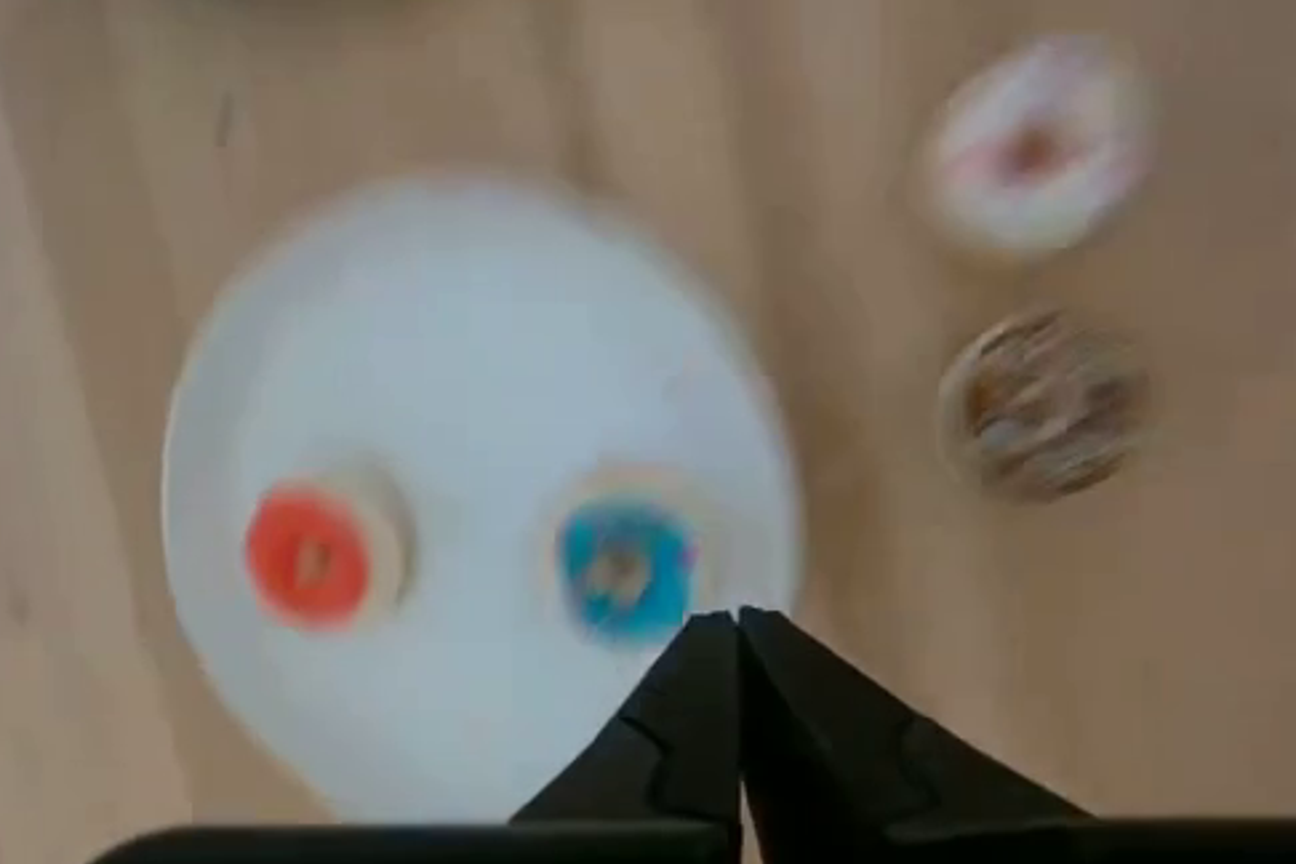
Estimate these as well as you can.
Question: Would the gripper, opening to 12 cm, be wide enough for the brown sprinkled donut @ (1038, 401)?
Options: No | Yes
Answer: Yes

Question: Which 3D move takes the tiny blue donut @ (622, 572) to the brown sprinkled donut @ (1038, 401), stated as camera left/right, up/down and forward/back distances?
Options: right by 11 cm, down by 5 cm, back by 2 cm | left by 11 cm, down by 5 cm, back by 2 cm | right by 11 cm, up by 5 cm, back by 2 cm | left by 11 cm, up by 5 cm, back by 2 cm
Answer: right by 11 cm, up by 5 cm, back by 2 cm

Question: With an aperture of 3 cm, is the gripper wide enough for the tiny blue donut @ (622, 572)?
Options: Yes | No
Answer: No

